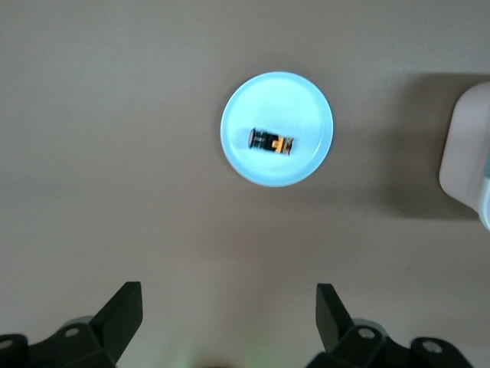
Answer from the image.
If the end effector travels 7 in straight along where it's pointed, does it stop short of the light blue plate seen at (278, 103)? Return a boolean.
True
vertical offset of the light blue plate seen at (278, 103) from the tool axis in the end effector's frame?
Up 6.8 in
